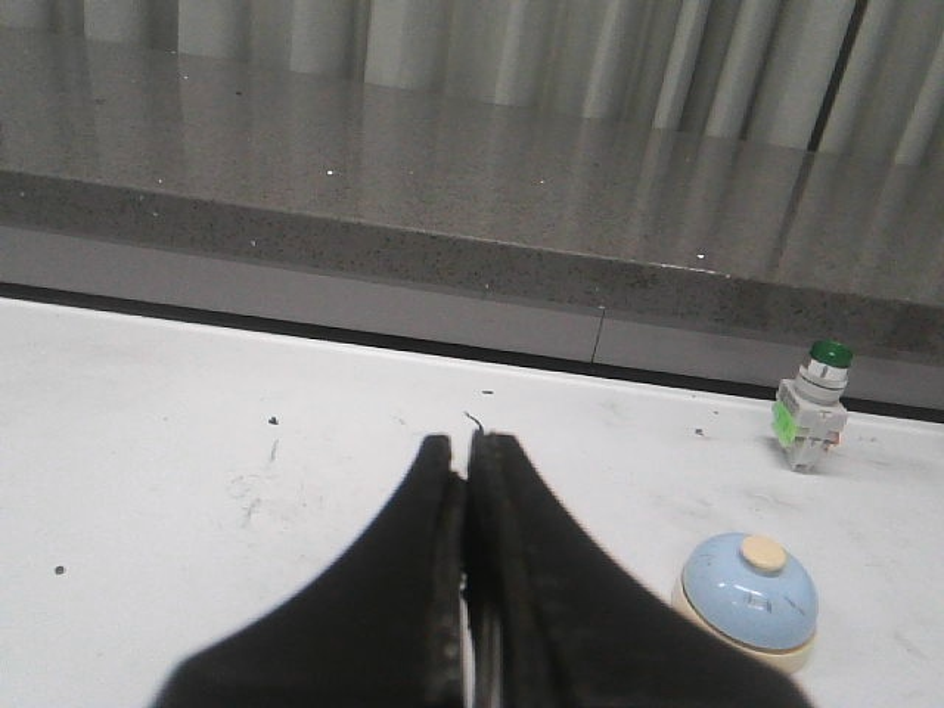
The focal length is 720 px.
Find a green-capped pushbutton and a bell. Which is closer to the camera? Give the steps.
Green-capped pushbutton: pixel (811, 406), depth ≈ 44.9 cm
Bell: pixel (748, 598), depth ≈ 31.7 cm
Compare the depths: 31.7 < 44.9
Closer to the camera: bell
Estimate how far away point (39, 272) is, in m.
0.53
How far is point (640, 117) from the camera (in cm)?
111.8
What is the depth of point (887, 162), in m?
1.09
